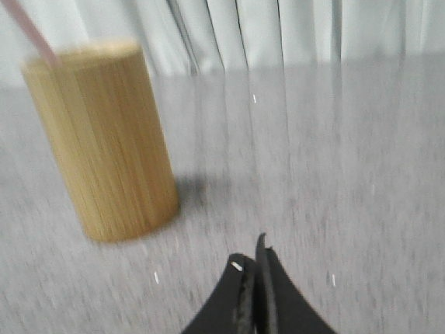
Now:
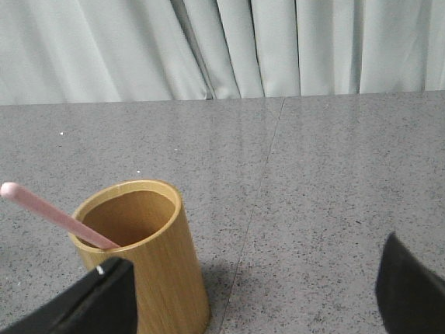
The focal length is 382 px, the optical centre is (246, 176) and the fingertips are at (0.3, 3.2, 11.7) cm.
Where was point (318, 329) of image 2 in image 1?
[293, 208]
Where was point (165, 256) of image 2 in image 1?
[122, 91]
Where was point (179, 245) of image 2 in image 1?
[139, 88]
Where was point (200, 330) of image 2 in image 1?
[167, 214]
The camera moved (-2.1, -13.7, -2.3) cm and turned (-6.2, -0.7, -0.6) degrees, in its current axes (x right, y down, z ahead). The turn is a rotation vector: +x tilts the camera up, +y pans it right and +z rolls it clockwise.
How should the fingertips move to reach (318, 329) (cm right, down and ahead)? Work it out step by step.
In image 1: (293, 208)
Lens distortion: small
Without the rotation = (293, 208) rotated by (6.2, 0.7, 0.6) degrees = (297, 167)
Shift in y = 167 − 329 = -162 px
Pixels from centre = 167 − 176 = -9 px
Depth = (focal length × move down − pixels from centre × move ahead) ÷ shift = (382 × (-13.7) − (-9) × (-2.3)) ÷ (-162) = (-5233.4 − 20.7) ÷ (-162) = -5254.1 ÷ (-162) = 32.4 cm
Right of the camera = (x − centre x) × depth ÷ focal length = (318 − 246) × 32.4 ÷ 382 = 6.1 cm
Down from the camera = (y − centre y) × depth ÷ focal length = (329 − 176) × 32.4 ÷ 382 = 13.0 cm
From the fingertips = (right, down, depth) − fingertips = (6.1, 13.0, 32.4) − (0.3, 3.2, 11.7) = (5.8, 9.8, 20.7) cm
Would the fingertips close on that exact spot? no
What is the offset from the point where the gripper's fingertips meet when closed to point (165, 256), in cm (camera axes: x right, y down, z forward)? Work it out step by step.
In image 1: (122, 91)
Lens distortion: small
Without the rotation = (122, 91) rotated by (6.2, 0.7, 0.6) degrees = (125, 45)
Shift in y = 45 − 256 = -211 px
Pixels from centre = 45 − 176 = -131 px
Depth = (focal length × move down − pixels from centre × move ahead) ÷ shift = (382 × (-13.7) − (-131) × (-2.3)) ÷ (-211) = (-5233.4 − 301.3) ÷ (-211) = -5534.7 ÷ (-211) = 26.2 cm
Right of the camera = (x − centre x) × depth ÷ focal length = (165 − 246) × 26.2 ÷ 382 = -5.6 cm
Down from the camera = (y − centre y) × depth ÷ focal length = (256 − 176) × 26.2 ÷ 382 = 5.5 cm
From the fingertips = (right, down, depth) − fingertips = (-5.6, 5.5, 26.2) − (0.3, 3.2, 11.7) = (-5.9, 2.3, 14.5) cm
Would the fingertips close on that exact spot? no
